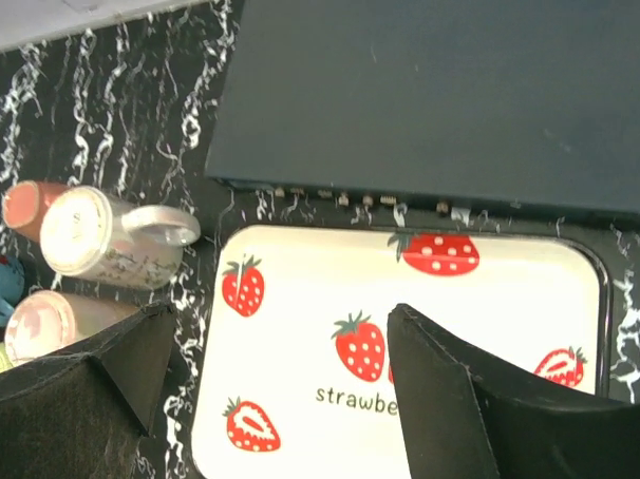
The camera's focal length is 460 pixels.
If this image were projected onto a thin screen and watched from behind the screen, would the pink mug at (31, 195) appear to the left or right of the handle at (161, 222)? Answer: Right.
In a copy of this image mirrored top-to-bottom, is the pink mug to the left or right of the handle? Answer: Left.
